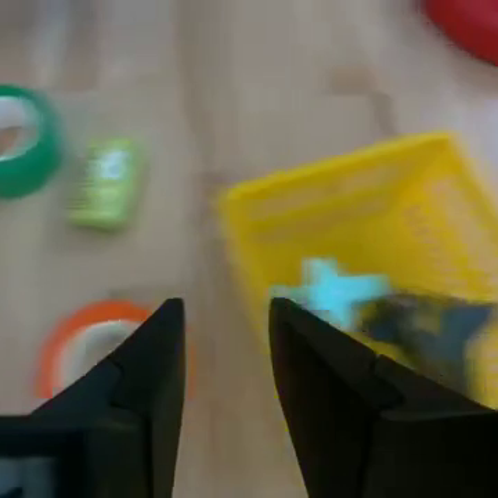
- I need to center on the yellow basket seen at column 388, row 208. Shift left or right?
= right
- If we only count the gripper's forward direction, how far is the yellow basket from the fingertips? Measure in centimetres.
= 13.5
